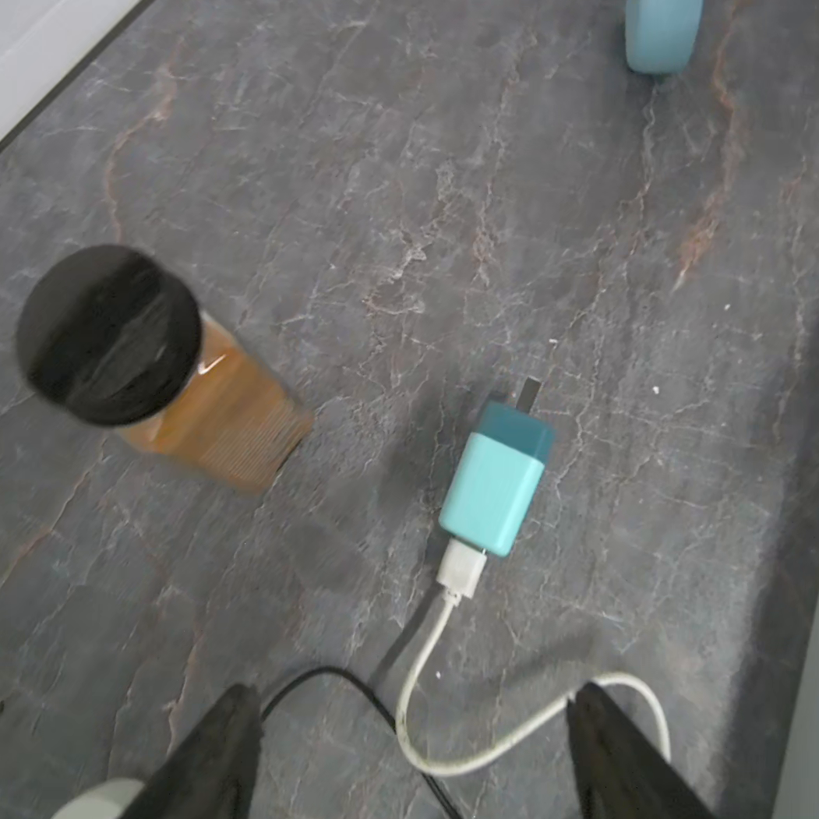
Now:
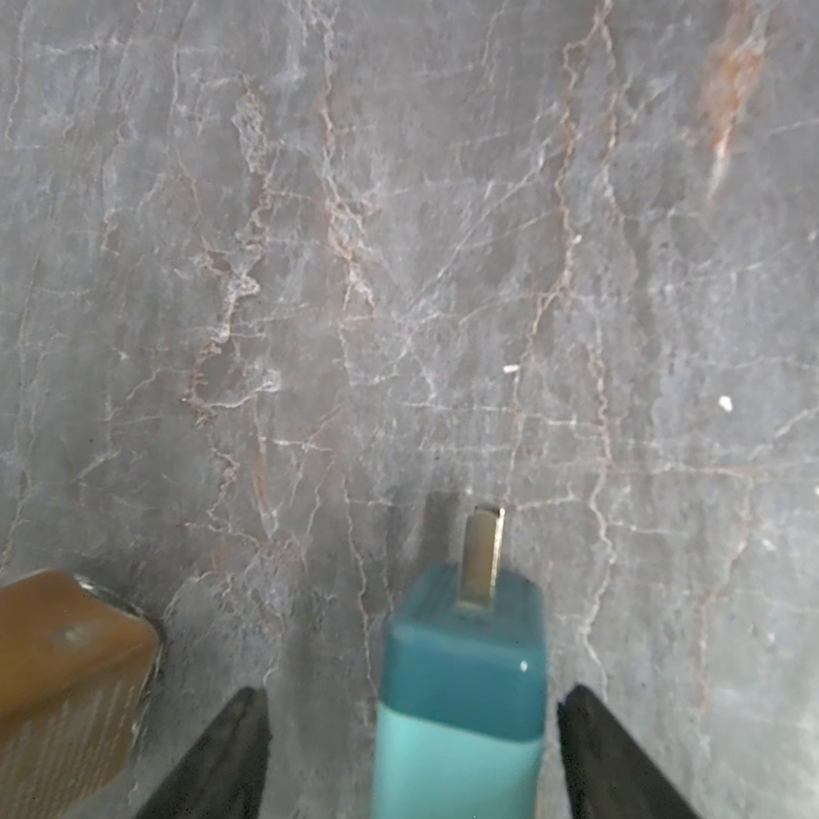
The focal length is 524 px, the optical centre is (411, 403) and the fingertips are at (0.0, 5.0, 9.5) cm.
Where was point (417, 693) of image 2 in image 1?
[492, 430]
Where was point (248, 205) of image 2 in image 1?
[432, 215]
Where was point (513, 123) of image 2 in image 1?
[586, 226]
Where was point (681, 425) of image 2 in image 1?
[631, 393]
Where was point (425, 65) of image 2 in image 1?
[549, 182]
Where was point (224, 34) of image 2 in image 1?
[444, 127]
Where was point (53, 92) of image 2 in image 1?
[333, 117]
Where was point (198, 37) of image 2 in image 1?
[429, 123]
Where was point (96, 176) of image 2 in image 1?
[346, 169]
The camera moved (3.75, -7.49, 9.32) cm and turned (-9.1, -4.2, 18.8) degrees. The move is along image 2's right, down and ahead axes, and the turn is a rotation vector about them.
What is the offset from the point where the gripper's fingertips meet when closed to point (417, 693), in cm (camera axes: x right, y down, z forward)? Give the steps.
In image 1: (492, 430)
Lens distortion: small
Corrected for the turn = (492, 430) rotated by (9.1, 4.2, -18.8) degrees = (523, 313)
Shift in y = 313 - 693 = -380 px
Pixels from centre = 313 - 403 = -90 px
Depth = (focal length * move down - pixels from centre * move ahead) / shift = (524 * (-7.49) - (-90) * 9.32) / (-380) = (-3924.76 - (-838.8)) / (-380) = -3085.96 / (-380) = 8.1 cm
Right of the camera ~ 0.1 cm
Down from the camera ~ 4.2 cm
From the fingertips = (right, down, depth) - fingertips = (0.1, 4.2, 8.1) - (0.0, 5.0, 9.5) = (0.1, -0.8, -1.4) cm
Between the fingers? maybe
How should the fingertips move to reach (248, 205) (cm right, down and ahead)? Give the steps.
In image 1: (432, 215)
Lens distortion: small
Corrected for the turn = (432, 215) rotated by (9.1, 4.2, -18.8) degrees = (392, 113)
Shift in x = 392 - 248 = 144 px
Pixels from centre = 392 - 411 = -19 px
Depth = (focal length * move right - pixels from centre * move ahead) / shift = (524 * 3.75 - (-19) * 9.32) / 144 = (1965 - (-177.08)) / 144 = 2142.08 / 144 = 14.9 cm
Right of the camera ~ -4.6 cm
Down from the camera ~ -5.3 cm
From the fingertips = (right, down, depth) - fingertips = (-4.6, -5.3, 14.9) - (0.0, 5.0, 9.5) = (-4.6, -10.3, 5.4) cm
Between the fingers? no
